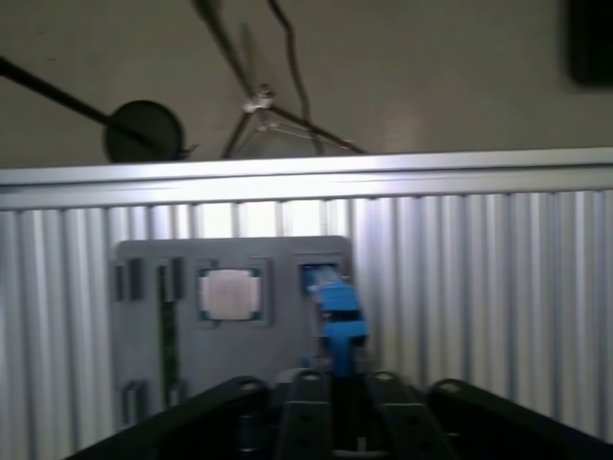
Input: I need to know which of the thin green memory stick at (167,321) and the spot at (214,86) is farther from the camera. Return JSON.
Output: {"answer": "spot at (214,86)"}
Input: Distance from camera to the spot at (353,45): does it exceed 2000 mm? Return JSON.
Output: {"answer": false}
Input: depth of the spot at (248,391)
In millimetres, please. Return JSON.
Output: {"answer_mm": 100}
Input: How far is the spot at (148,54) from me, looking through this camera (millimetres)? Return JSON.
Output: {"answer_mm": 1106}
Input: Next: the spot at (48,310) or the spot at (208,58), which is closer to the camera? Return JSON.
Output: {"answer": "spot at (48,310)"}
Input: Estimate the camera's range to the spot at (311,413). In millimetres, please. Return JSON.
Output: {"answer_mm": 87}
